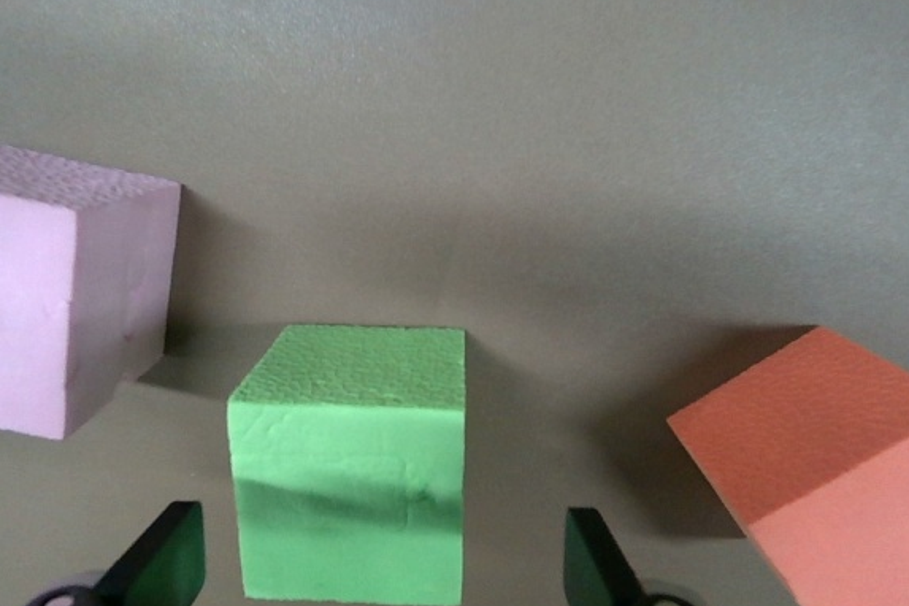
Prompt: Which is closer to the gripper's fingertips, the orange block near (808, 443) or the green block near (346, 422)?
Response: The green block.

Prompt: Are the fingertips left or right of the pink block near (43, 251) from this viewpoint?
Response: Right.

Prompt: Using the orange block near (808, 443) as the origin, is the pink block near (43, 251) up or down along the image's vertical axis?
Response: Up.

